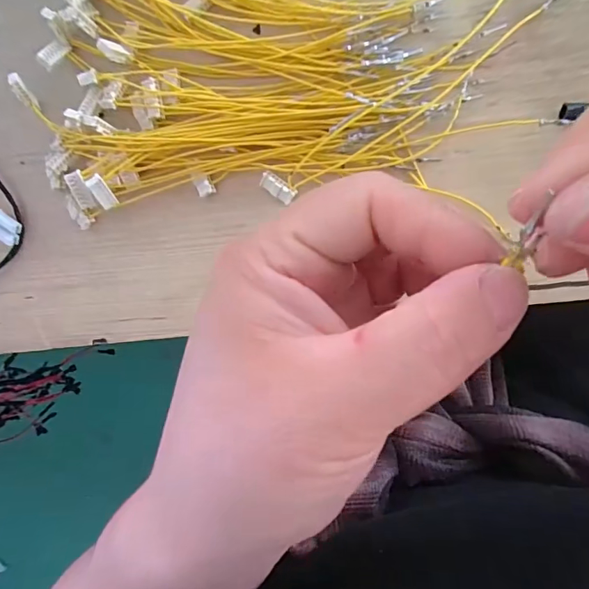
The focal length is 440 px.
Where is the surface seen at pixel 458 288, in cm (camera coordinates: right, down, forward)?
(3.5, -0.1, 9.4)

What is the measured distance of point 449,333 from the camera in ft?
0.286

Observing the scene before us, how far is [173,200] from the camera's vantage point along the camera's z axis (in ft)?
0.824

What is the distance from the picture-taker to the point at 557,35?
8.54 inches

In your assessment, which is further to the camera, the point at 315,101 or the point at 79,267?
the point at 79,267

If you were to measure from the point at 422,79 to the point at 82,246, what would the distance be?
20.7 centimetres

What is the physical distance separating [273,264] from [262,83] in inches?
6.29

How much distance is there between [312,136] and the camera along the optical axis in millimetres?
229

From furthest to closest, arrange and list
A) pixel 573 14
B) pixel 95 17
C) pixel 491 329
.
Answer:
pixel 95 17 > pixel 573 14 > pixel 491 329

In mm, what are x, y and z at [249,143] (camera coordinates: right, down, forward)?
(-23, -79, 230)

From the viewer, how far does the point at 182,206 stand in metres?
0.253

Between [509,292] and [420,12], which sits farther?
[420,12]

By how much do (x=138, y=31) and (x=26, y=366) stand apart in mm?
371

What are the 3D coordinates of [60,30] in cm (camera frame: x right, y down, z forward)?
(-12.5, -14.1, 23.5)

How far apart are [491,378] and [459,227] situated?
9.22 inches

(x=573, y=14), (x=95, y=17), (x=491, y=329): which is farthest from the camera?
(x=95, y=17)

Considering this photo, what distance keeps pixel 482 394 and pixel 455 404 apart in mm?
19

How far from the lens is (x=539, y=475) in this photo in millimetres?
246

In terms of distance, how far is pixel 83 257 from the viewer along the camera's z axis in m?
0.259

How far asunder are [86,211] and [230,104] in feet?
0.329

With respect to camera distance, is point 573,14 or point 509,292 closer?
point 509,292

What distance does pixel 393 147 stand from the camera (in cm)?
22.6

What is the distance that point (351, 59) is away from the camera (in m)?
0.225
